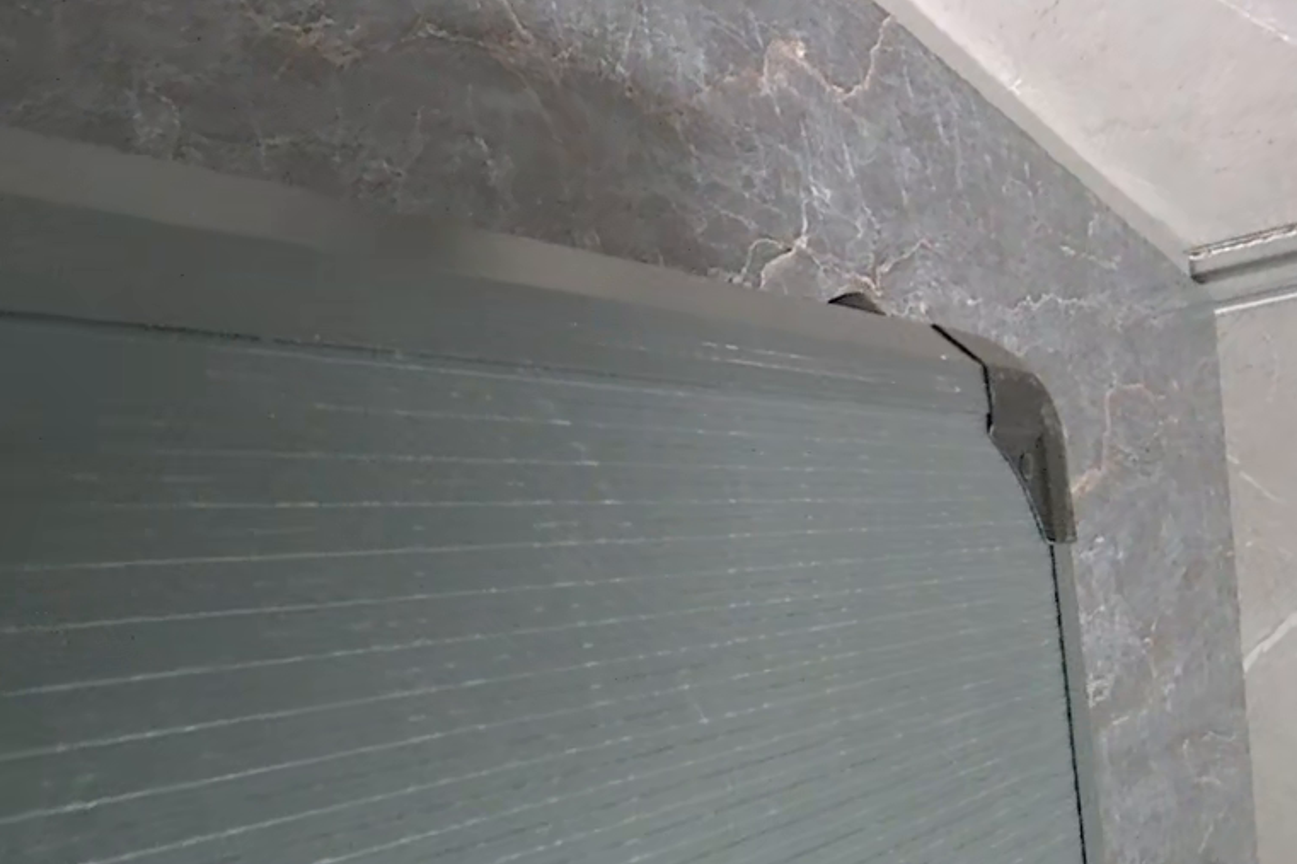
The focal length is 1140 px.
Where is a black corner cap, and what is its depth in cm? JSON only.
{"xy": [1023, 425], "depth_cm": 25.5}
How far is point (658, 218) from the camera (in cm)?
32.2
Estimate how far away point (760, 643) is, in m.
0.173
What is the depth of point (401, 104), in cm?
25.8
